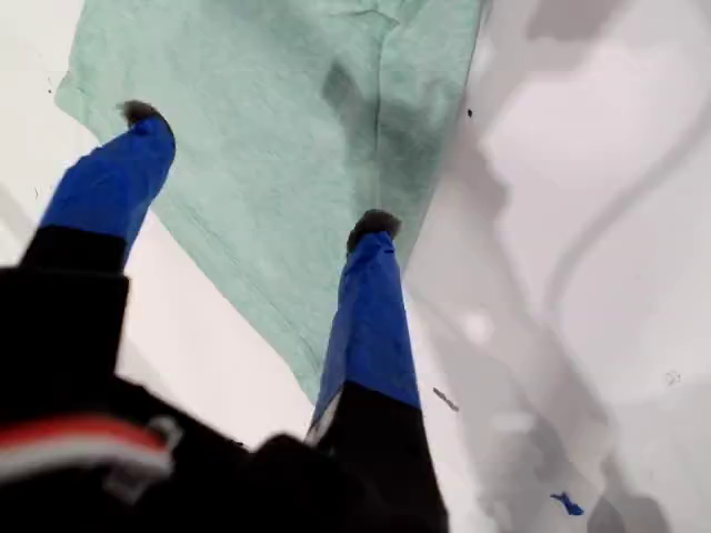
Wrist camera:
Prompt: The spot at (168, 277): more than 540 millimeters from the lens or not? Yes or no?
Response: no

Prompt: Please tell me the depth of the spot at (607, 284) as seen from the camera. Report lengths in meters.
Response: Roughly 0.232 meters.

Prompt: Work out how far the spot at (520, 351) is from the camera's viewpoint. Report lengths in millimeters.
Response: About 255 millimeters.

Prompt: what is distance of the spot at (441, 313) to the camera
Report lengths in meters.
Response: Roughly 0.268 meters from the viewpoint.

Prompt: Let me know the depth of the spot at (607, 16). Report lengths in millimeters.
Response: About 203 millimeters.

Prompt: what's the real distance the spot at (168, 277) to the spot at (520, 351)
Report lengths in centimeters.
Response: Best guess: 22.6 centimeters.

